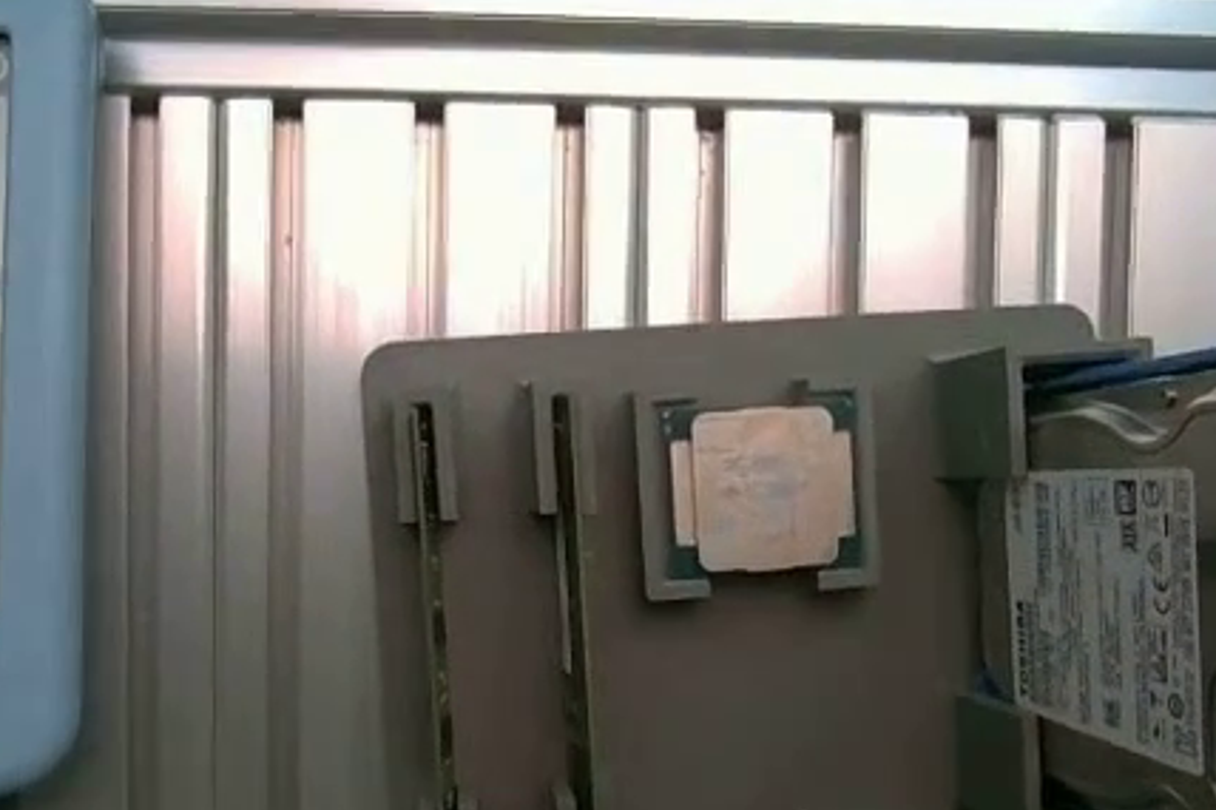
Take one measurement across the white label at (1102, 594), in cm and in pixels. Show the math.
Real size: about 6.1 cm
Opposite edges: (1098, 470), (1108, 739)
Apparent size = sqrt((1108 - 1098)^2 + (739 - 470)^2) = 269 px
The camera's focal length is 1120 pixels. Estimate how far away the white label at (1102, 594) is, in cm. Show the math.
Distance = focal length * real size / apparent size = 1120 * 6.1 / 269 = 25.4 cm
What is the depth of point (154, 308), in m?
0.314
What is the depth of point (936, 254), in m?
0.318
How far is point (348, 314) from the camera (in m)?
0.314
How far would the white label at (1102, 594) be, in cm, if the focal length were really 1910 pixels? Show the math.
Distance = focal length * real size / apparent size = 1910 * 6.1 / 269 = 43.3 cm
